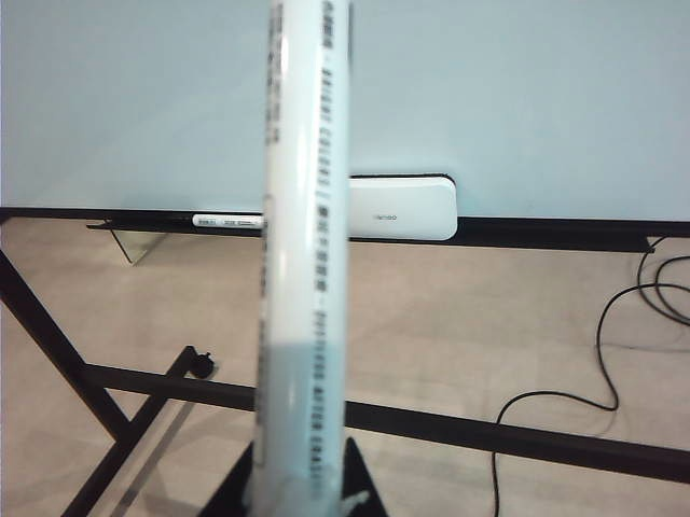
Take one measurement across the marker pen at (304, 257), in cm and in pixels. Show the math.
Real span: about 1.4 cm
Endpoints: (264, 257), (347, 259)
Span in pixels = sqrt((347 - 264)^2 + (259 - 257)^2) = 83 px
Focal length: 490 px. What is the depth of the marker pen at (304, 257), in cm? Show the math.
Depth = focal length * real span / span in pixels = 490 * 1.4 / 83 = 8.3 cm
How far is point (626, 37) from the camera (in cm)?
33.4
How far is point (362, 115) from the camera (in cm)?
43.1
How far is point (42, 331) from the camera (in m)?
0.89
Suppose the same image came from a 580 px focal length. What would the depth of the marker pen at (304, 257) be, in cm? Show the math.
Depth = focal length * real span / span in pixels = 580 * 1.4 / 83 = 9.8 cm
